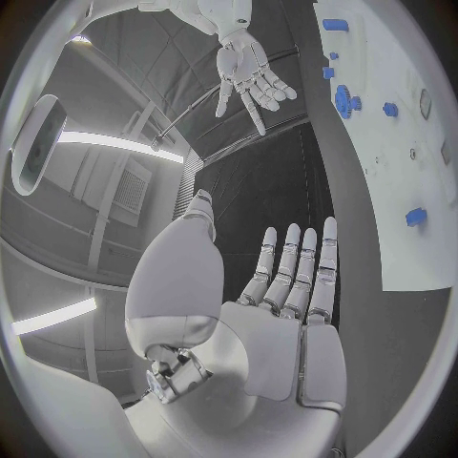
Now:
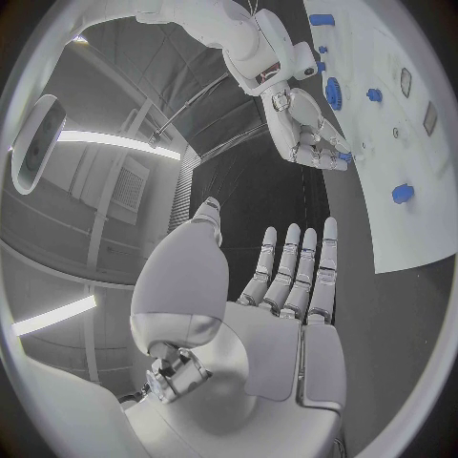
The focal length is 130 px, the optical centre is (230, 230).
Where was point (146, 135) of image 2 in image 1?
[149, 137]
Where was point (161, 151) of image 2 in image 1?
[164, 154]
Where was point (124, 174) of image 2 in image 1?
[126, 176]
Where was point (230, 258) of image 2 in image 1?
[233, 262]
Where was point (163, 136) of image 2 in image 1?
[166, 139]
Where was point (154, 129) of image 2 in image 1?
[156, 132]
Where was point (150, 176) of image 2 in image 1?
[152, 178]
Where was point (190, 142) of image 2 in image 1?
[192, 146]
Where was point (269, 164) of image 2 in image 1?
[273, 169]
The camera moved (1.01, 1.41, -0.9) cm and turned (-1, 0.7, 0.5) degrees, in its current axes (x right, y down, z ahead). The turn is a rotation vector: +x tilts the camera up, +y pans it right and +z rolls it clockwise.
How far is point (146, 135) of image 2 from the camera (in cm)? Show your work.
Match in image 1: (149, 137)
Lens distortion: too large to triangulate
Estimated depth ≈ 203.0 cm
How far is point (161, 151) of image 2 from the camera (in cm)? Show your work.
Match in image 1: (164, 154)
Lens distortion: too large to triangulate
Estimated depth ≈ 145.1 cm
